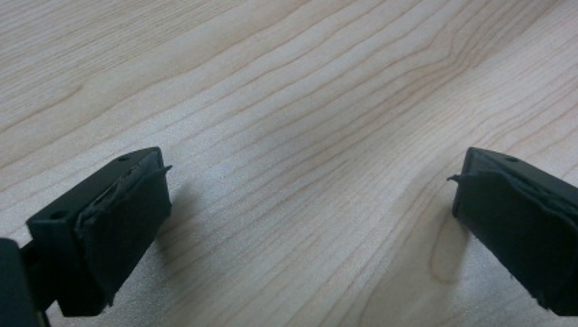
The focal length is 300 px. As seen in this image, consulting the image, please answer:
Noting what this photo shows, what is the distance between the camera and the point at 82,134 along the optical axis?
0.350 feet

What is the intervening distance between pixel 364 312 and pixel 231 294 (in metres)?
0.040

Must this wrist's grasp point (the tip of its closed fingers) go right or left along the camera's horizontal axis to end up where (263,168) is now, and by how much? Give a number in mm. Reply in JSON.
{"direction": "left", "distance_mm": 19}

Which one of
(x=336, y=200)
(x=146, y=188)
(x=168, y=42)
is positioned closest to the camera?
(x=146, y=188)

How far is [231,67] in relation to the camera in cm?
11.8

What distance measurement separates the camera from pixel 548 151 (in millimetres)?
107

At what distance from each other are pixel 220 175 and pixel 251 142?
1.6cm

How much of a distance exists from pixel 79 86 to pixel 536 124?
176 millimetres

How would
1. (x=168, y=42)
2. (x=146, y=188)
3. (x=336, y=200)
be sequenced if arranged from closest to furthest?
(x=146, y=188) < (x=336, y=200) < (x=168, y=42)

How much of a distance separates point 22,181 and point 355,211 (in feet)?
0.371

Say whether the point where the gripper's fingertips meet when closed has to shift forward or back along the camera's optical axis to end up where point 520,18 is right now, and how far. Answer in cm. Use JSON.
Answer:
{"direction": "forward", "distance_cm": 1.9}

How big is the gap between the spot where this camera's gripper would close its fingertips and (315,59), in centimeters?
4.5

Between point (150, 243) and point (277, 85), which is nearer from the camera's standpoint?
point (150, 243)

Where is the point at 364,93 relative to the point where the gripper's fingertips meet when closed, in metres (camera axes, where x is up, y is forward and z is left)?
(0.029, 0.003, -0.019)

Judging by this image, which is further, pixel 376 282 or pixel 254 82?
pixel 254 82

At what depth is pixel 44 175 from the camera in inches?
3.98

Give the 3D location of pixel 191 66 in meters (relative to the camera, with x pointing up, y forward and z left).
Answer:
(0.039, 0.118, 0.039)

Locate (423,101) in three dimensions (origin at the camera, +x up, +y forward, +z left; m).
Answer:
(0.024, 0.114, -0.052)

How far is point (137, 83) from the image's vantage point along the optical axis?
0.377 ft

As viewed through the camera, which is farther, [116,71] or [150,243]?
[116,71]

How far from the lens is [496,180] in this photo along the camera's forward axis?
7.0cm

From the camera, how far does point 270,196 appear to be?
10.0 cm

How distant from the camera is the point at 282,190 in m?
0.101

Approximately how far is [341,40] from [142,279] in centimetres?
11.5

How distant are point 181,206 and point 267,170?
3.1 cm

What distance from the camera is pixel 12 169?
0.102 metres

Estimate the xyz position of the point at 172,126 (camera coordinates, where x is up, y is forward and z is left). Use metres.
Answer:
(0.014, 0.109, 0.043)
